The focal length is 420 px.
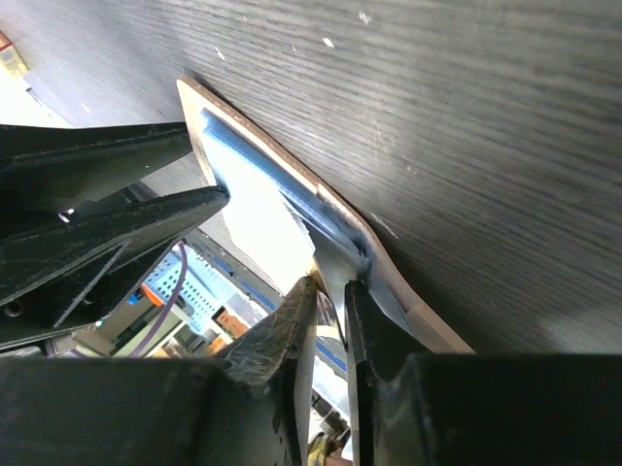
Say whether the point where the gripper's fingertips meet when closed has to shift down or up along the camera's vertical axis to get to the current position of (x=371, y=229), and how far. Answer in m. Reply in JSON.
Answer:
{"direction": "up", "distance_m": 0.018}

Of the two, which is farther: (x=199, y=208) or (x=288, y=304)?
(x=199, y=208)

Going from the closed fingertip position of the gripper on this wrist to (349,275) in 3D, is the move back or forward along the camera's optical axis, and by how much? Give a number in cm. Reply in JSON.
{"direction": "back", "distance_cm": 1.8}

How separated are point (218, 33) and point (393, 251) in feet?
0.240

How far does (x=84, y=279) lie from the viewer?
0.162 metres

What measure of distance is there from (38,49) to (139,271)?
0.240 m

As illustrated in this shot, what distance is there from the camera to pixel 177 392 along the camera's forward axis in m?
0.037

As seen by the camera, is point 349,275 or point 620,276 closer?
point 620,276

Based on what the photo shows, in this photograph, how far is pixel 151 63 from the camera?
0.516 feet

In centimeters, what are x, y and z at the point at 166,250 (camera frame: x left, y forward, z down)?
(6.0, 18.0, 0.8)

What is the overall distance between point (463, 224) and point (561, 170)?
1.12 inches

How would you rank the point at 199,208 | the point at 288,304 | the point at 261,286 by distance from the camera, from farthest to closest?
the point at 261,286
the point at 199,208
the point at 288,304

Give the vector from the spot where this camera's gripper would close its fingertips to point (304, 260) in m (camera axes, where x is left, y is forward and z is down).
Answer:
(0.009, 0.001, -0.008)

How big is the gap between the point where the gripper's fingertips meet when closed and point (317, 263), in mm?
18

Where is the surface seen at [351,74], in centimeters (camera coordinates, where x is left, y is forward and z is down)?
(-0.8, 7.8, -3.0)

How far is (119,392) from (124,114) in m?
0.259

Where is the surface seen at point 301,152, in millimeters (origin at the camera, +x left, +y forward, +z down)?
(2, 118, -22)

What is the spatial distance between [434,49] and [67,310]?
0.531 feet

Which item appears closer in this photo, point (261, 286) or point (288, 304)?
point (288, 304)

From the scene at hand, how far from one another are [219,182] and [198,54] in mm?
57

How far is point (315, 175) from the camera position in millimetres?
121

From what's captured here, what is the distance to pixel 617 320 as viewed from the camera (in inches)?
2.79

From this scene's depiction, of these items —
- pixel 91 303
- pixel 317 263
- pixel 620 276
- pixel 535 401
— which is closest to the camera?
pixel 535 401

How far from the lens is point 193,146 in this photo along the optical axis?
0.172m

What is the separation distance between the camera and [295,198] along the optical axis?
125 millimetres

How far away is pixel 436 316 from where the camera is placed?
123 mm

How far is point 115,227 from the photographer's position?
0.144 metres
